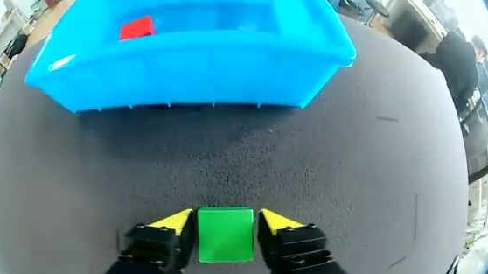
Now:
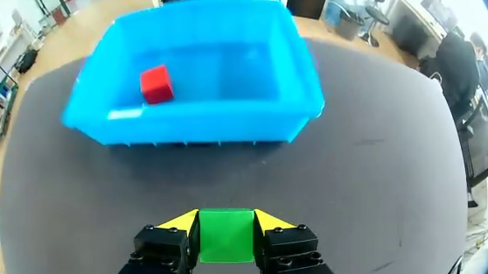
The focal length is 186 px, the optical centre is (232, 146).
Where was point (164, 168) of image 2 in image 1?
[143, 137]
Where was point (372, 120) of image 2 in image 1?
[385, 95]
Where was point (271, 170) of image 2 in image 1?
[280, 140]
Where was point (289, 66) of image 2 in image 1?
[301, 19]
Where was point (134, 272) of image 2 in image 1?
on the gripper
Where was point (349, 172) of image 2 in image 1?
[366, 149]
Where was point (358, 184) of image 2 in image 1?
[375, 163]
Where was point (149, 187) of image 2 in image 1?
[123, 162]
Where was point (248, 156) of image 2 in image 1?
[251, 121]
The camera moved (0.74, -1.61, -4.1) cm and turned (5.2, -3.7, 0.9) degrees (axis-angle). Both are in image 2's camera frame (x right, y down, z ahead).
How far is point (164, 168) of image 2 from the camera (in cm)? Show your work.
In image 1: (143, 137)
Lens distortion: too large to triangulate
Depth ≈ 17.9 cm
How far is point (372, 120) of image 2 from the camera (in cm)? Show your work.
In image 1: (385, 95)
Lens distortion: too large to triangulate
Depth ≈ 19.7 cm
